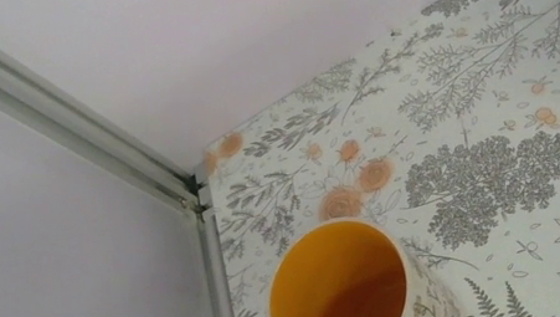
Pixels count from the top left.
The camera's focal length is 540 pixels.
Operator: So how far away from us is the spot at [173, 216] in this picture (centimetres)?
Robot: Close to 58.2 centimeters.
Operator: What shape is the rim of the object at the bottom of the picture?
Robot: The rim is round.
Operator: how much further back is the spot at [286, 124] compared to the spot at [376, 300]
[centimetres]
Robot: The spot at [286, 124] sits 15.8 centimeters further back.
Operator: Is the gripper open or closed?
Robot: I can't tell, because no gripper fingers are visible in this photo.
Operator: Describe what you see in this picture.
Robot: A cup with an orange inside and a patterned pale outside sits on a surface printed with grey plants and orange flowers, beside pale panels with a grey frame.
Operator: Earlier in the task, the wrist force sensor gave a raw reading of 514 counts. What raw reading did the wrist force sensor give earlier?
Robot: It gave a raw reading of 514 counts.
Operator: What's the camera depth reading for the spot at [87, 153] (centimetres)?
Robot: That's 50.7 centimeters.
